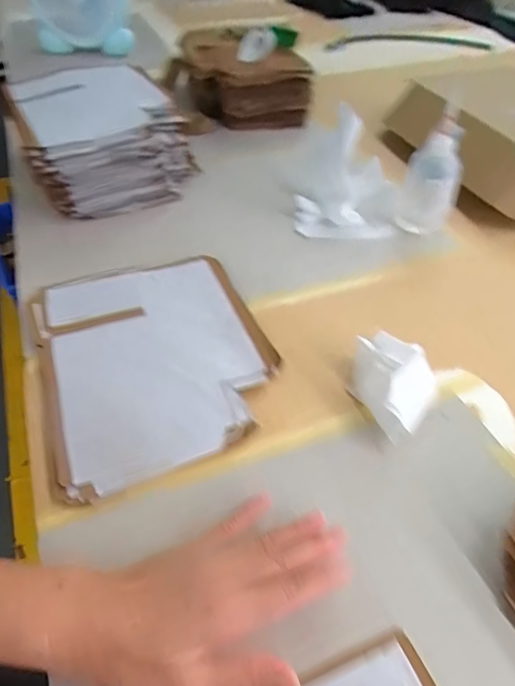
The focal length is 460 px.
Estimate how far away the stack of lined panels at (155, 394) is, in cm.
44.4
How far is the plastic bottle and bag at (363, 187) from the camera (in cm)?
60.1
